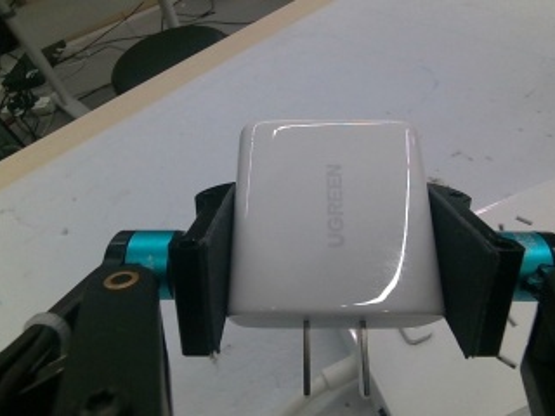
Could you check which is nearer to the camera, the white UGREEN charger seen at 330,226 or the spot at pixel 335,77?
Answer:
The white UGREEN charger seen at 330,226.
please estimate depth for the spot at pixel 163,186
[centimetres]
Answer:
29.4 cm.
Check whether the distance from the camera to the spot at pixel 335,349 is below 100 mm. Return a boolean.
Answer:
False
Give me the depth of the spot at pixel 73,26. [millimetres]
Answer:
1543 mm.
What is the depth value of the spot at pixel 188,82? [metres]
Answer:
0.387 m.
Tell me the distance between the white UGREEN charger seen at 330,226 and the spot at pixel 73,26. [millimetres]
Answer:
1837 mm.
